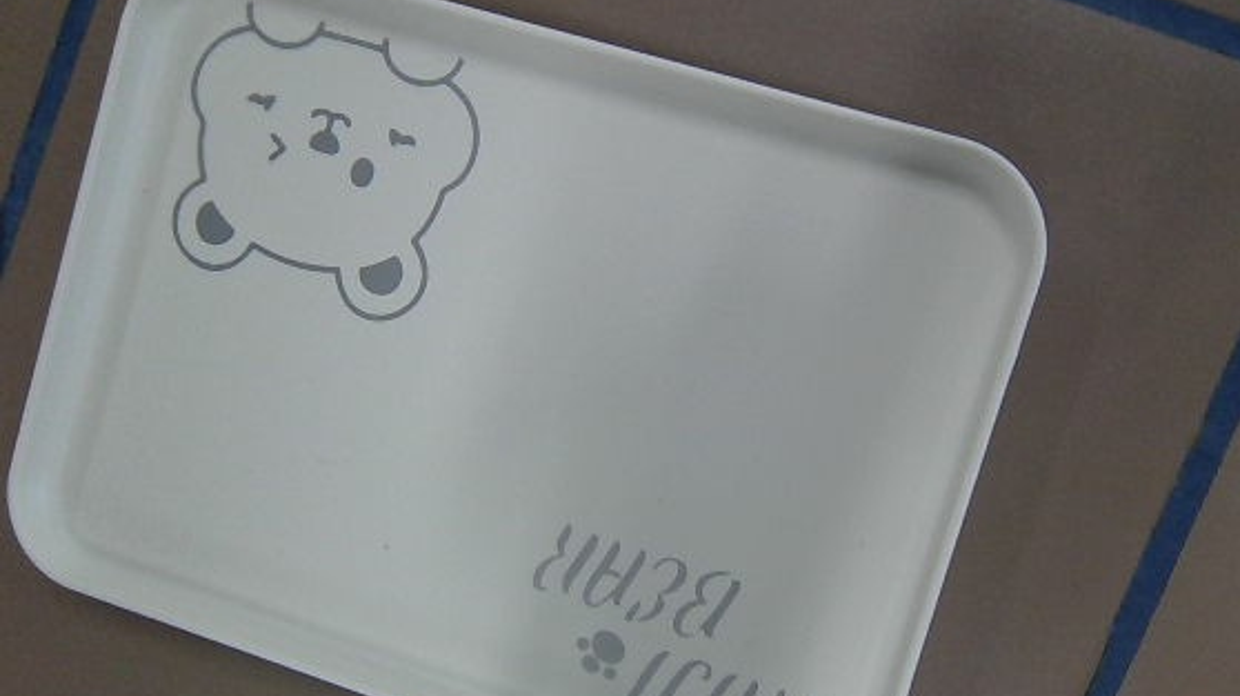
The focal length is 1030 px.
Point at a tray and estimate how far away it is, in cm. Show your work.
Pixel: (521, 381)
Opposite edges: (66, 260), (961, 516)
Size in the image = sqrt((961 - 66)^2 + (516 - 260)^2) = 931 px
Physical size: about 30.7 cm
Depth = focal length * physical size / size in the image = 1030 * 30.7 / 931 = 34.0 cm
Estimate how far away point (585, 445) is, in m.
0.333
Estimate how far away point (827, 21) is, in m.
0.320
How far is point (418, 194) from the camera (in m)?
0.338
